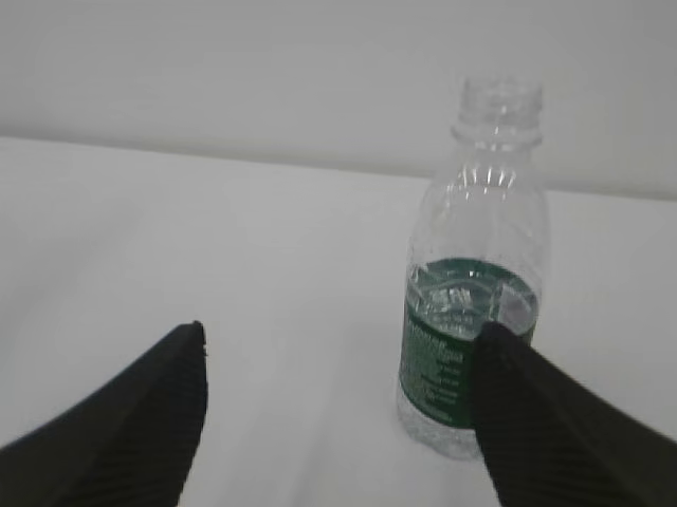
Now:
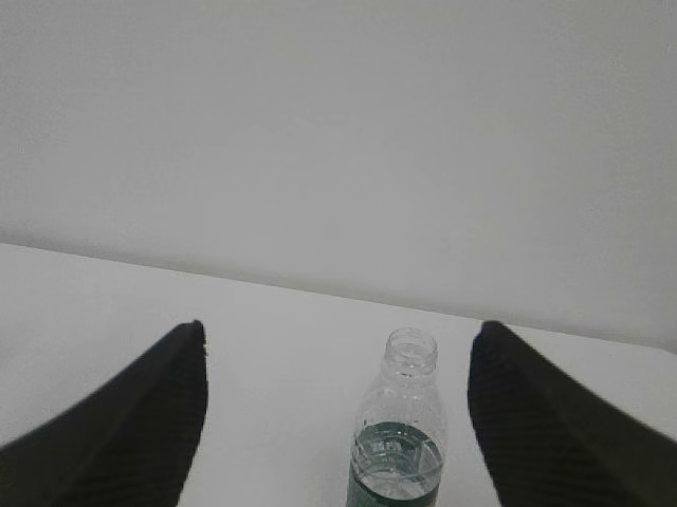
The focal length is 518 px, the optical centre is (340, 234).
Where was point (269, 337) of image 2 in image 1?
[293, 215]
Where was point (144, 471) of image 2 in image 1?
on the gripper
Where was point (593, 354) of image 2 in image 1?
out of view
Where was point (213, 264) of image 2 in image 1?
[226, 149]
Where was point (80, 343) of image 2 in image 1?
[72, 226]
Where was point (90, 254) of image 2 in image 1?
[89, 147]
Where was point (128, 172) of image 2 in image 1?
[119, 36]
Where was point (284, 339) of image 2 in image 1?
[310, 216]
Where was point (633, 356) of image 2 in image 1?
out of view
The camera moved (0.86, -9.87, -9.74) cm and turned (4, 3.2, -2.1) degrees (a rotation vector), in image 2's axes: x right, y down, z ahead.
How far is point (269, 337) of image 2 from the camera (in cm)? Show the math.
Same point in image 1: (293, 215)
Lens distortion: small
Without the rotation = (293, 215) rotated by (-4, -3.2, 2.1) degrees = (264, 249)
Disparity in y = 249 − 337 = -88 px
Pixels from centre = 249 − 234 = 15 px
Depth = (focal length × move down − pixels from centre × move ahead) ÷ disparity = (518 × (-9.87) − 15 × (-9.74)) ÷ (-88) = (-5112.66 − (-146.1)) ÷ (-88) = -4966.56 ÷ (-88) = 56.4 cm
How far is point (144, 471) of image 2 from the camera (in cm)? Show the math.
Same point in image 1: it moves with the camera, so can't triangulate
Depth by eye ≈ 8.9 cm
